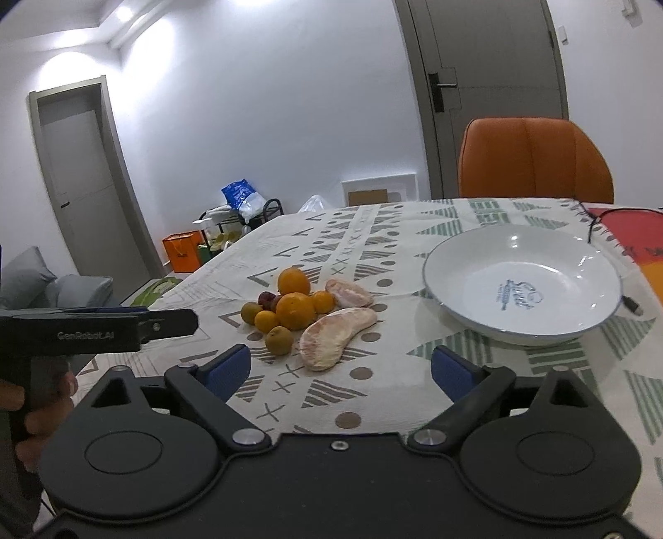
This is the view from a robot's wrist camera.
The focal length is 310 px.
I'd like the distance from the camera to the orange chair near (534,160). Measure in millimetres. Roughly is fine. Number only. 695
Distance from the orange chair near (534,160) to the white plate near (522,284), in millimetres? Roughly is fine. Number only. 627
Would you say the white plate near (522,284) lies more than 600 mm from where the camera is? nope
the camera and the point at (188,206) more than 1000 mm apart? yep
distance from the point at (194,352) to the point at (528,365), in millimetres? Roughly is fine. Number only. 326
